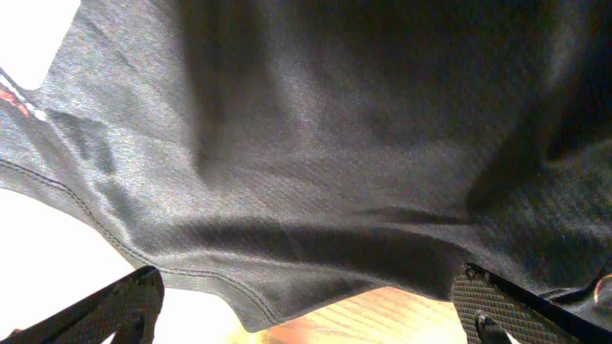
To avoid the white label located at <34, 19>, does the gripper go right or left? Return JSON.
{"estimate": "right"}

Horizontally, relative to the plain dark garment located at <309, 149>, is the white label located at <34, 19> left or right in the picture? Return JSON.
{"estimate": "left"}

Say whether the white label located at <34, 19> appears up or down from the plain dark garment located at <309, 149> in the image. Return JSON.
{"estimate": "up"}

